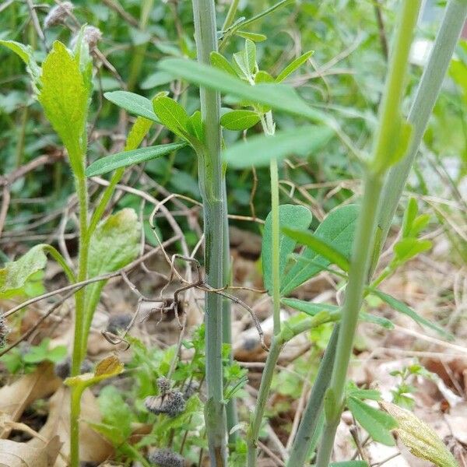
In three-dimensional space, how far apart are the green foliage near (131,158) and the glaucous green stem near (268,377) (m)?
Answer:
0.09m
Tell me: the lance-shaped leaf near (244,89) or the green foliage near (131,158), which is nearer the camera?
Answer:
the lance-shaped leaf
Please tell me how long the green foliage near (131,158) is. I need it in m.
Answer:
0.04m
